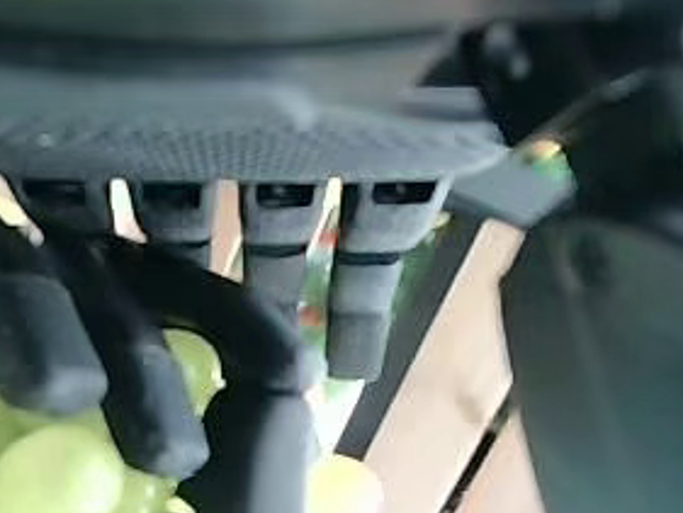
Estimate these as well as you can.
If I'm looking through this camera, how far away is the spot at 567,426 (centimetres)? Leave out the unit.
7.9
With the spot at 652,346 as zero, what's the depth of the spot at 10,229 (centimetres)? Leave out the unit.
5.2
Give me the depth of the spot at 52,453. (in centimetres) Leave out the unit.
10.7
Find the distance between the spot at 224,317 and the camera. (in centimetres) Leave out the unit.
13.7
